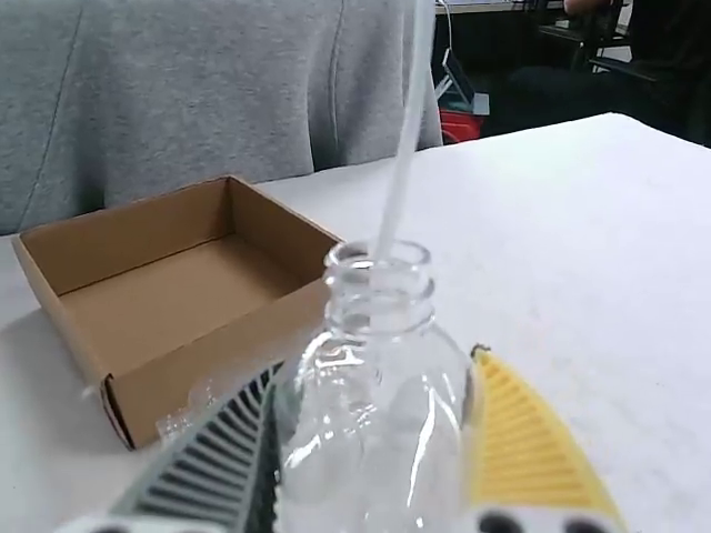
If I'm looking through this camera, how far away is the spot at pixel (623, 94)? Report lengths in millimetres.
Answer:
1407 mm
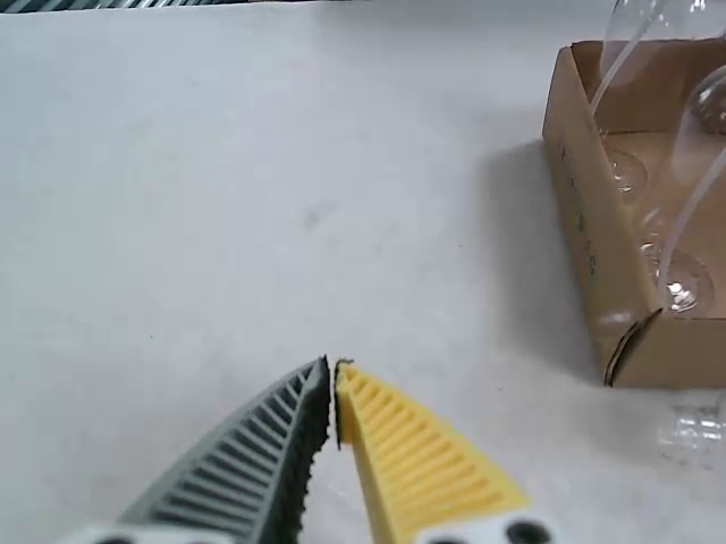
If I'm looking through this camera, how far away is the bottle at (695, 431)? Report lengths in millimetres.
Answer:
225 mm
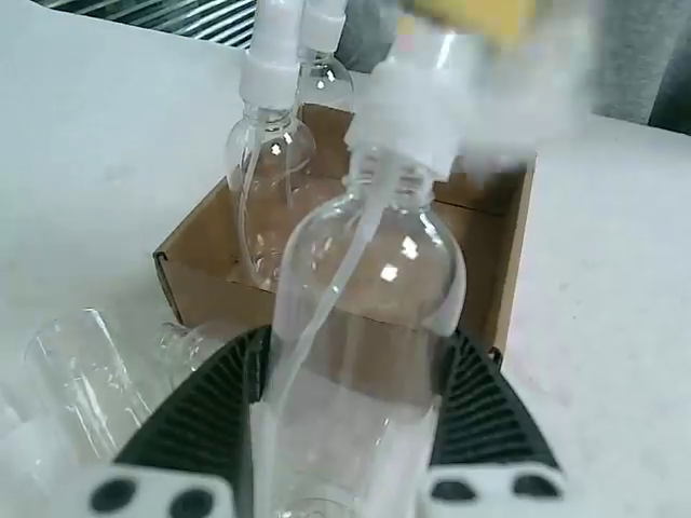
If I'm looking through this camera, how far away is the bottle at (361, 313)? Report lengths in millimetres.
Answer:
111 mm
